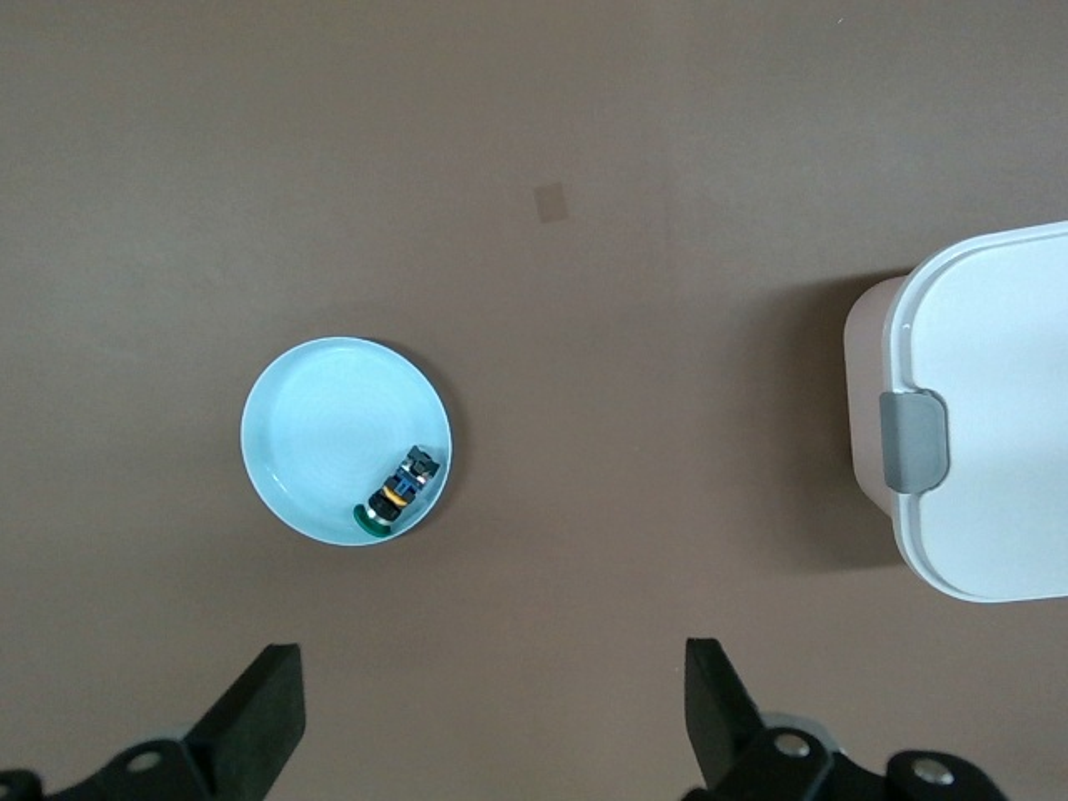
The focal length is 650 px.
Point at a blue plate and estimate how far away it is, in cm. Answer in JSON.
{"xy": [339, 408], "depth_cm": 56.9}
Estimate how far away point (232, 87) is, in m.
0.531
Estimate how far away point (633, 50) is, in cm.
51.2
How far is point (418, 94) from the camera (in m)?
0.525
